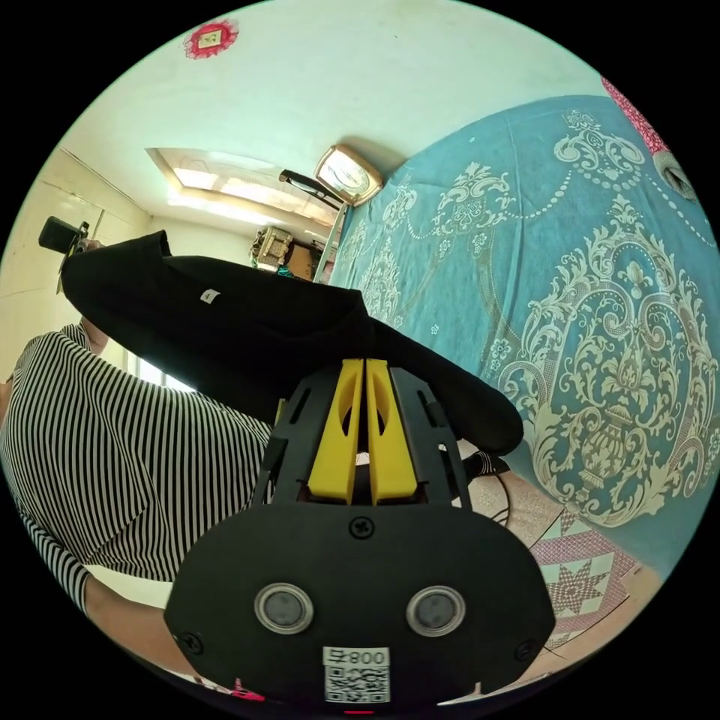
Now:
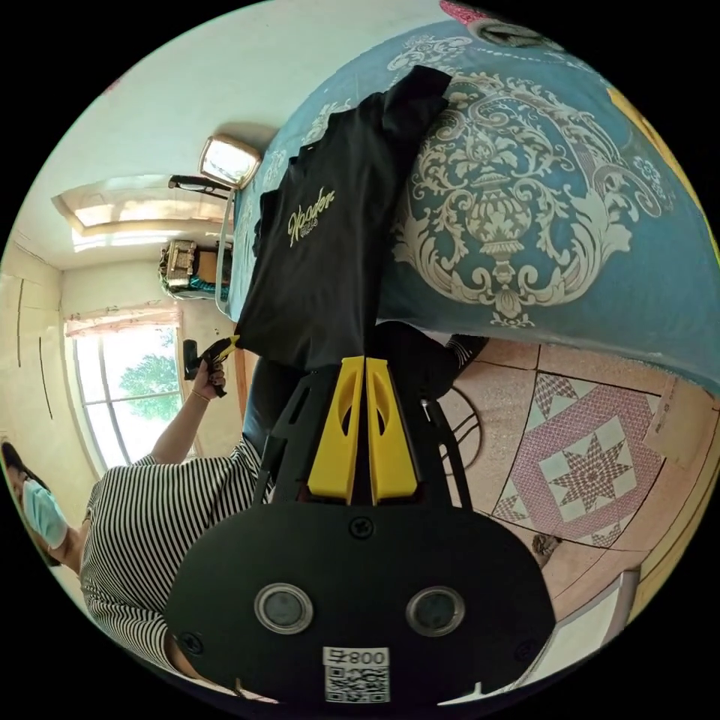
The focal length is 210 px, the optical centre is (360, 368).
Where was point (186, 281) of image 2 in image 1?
[275, 269]
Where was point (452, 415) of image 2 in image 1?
[490, 502]
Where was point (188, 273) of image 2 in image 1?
[279, 262]
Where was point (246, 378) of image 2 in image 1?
hidden
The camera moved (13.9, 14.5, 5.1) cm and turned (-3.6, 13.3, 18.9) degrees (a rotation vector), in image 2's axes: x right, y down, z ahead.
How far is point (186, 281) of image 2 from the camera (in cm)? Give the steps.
Same point in image 1: (275, 269)
Lens distortion: too large to triangulate
Estimated depth ≈ 178.4 cm
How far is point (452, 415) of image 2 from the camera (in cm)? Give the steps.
Same point in image 1: (490, 502)
Lens distortion: too large to triangulate
Estimated depth ≈ 76.1 cm
